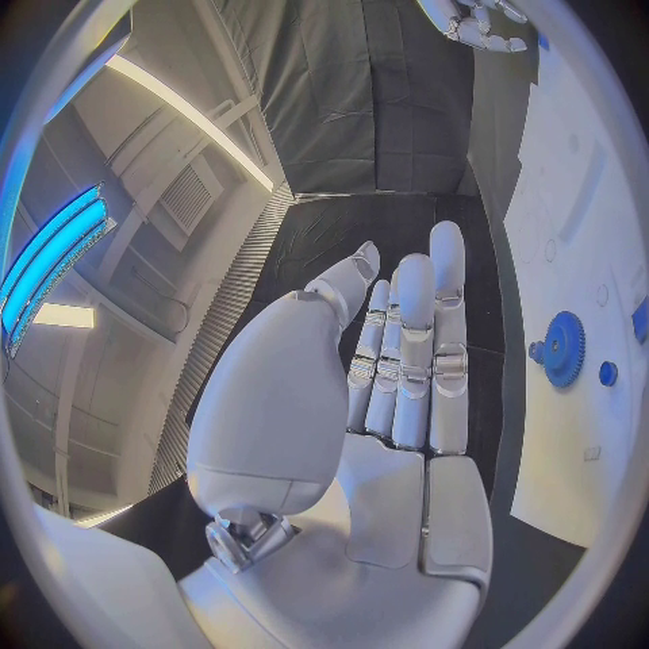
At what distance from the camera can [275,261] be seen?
1033 millimetres

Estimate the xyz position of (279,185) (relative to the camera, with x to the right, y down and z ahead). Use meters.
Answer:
(-0.421, -0.973, 1.380)

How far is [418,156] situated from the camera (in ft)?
2.656

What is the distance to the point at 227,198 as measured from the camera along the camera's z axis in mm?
1472

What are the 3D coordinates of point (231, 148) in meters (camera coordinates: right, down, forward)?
(-0.767, -1.141, 1.082)

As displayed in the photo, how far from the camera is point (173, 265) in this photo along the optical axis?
116.3 cm

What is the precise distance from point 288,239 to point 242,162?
2.708 feet

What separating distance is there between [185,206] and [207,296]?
707 millimetres

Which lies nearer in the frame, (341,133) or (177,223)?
(341,133)

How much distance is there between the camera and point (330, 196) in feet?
3.595

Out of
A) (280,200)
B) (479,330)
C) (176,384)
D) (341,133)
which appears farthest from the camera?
(280,200)

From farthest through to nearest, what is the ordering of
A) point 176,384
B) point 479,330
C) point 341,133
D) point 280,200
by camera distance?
1. point 280,200
2. point 176,384
3. point 341,133
4. point 479,330

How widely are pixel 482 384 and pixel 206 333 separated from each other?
4.906 feet

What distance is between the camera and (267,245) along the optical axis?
1.121m

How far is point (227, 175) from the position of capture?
1.437 metres

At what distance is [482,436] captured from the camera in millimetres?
485

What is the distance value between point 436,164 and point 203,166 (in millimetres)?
1840

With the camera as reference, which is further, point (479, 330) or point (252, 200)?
point (252, 200)

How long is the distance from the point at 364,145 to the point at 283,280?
2.536 ft

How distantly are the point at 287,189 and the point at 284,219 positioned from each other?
336 millimetres

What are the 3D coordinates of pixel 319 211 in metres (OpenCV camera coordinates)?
(-0.051, -0.579, 1.070)

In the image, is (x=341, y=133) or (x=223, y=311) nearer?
(x=341, y=133)

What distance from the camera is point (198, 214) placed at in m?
1.259
